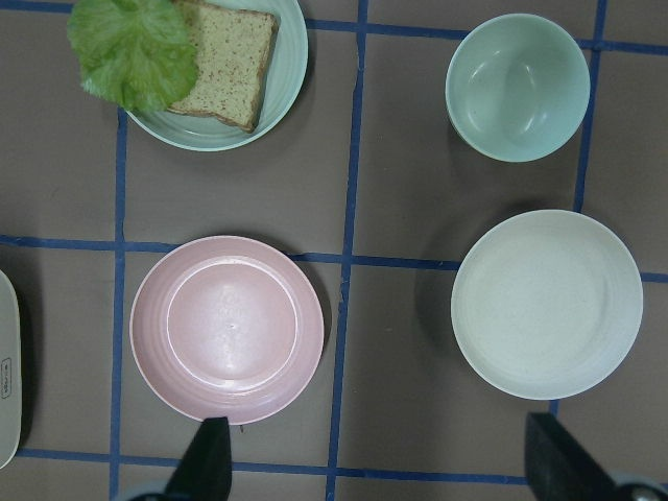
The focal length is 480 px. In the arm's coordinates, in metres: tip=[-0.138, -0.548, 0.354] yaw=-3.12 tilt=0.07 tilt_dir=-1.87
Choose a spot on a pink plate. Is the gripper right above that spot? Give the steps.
Pink plate: pixel (225, 317)
Where the gripper would land: (344, 289)
Gap right in the image ≈ -0.129 m
Gap up in the image ≈ -0.027 m
Image right, in the arm's axes = (cos(yaw), sin(yaw)) = (cos(-3.12), sin(-3.12)) = (-1.000, -0.022)
Image up, in the arm's axes = (-sin(yaw), cos(yaw)) = (0.022, -1.000)
Move = gap right × image right + gap up × image up = -0.129 × (-1.000, -0.022) + (-0.027) × (0.022, -1.000) = (0.128, 0.030) m
Goal = tip + move = (-0.138, -0.548) + (0.128, 0.030) = (-0.010, -0.518) m
Distance to move = √(0.128² + 0.030²) = 0.131 m
Lined up (within 0.02 m)? 0.131 ≥ 0.02, so no
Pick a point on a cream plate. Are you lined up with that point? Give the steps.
Cream plate: pixel (546, 307)
Where the gripper would land: (344, 289)
Gap right in the image ≈ 0.218 m
Gap up in the image ≈ -0.025 m
Image right, in the arm's axes = (cos(yaw), sin(yaw)) = (cos(-3.12), sin(-3.12)) = (-1.000, -0.022)
Image up, in the arm's axes = (-sin(yaw), cos(yaw)) = (0.022, -1.000)
Move = gap right × image right + gap up × image up = 0.218 × (-1.000, -0.022) + (-0.025) × (0.022, -1.000) = (-0.219, 0.020) m
Goal = tip + move = (-0.138, -0.548) + (-0.219, 0.020) = (-0.357, -0.528) m
Distance to move = √((-0.219)² + 0.020²) = 0.220 m
Lined up (within 0.02 m)? 0.220 ≥ 0.02, so no
